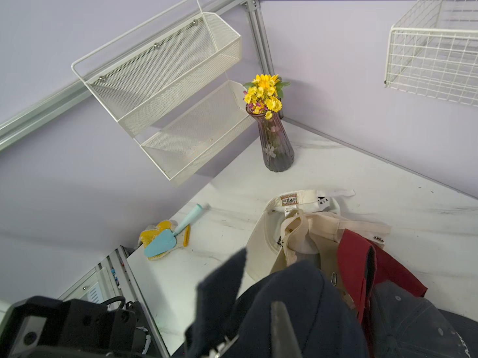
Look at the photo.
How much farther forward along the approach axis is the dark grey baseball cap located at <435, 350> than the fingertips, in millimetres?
117
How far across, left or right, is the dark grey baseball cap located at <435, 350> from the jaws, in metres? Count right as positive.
+0.231
